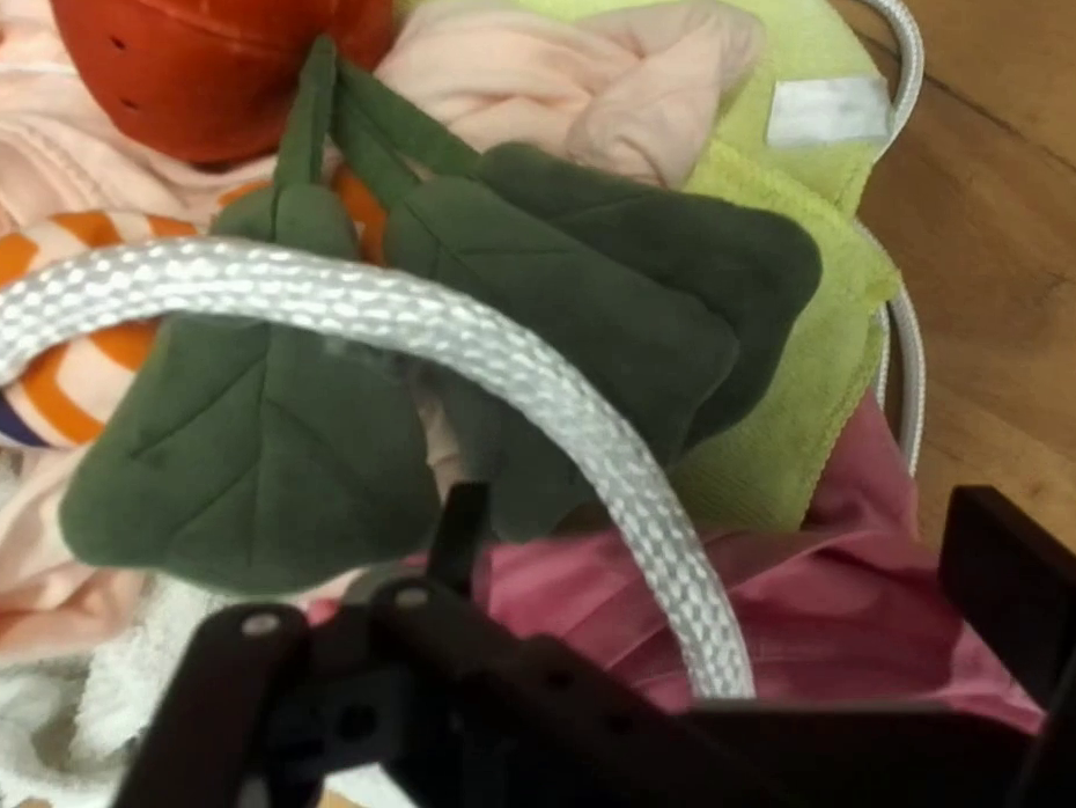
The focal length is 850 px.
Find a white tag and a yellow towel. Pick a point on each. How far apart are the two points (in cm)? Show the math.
White tag: pixel (826, 109), depth ≈ 22.6 cm
Yellow towel: pixel (749, 474), depth ≈ 21.3 cm
Difference across the image ≈ 9.9 cm
Depth difference = 22.6 - 21.3 = 1.3 cm
Distance = sqrt(difference across the image^2 + depth difference^2) = sqrt(9.9^2 + 1.3^2) = 10.0 cm
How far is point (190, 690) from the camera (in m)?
0.10
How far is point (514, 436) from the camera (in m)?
0.17
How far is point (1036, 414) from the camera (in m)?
0.27
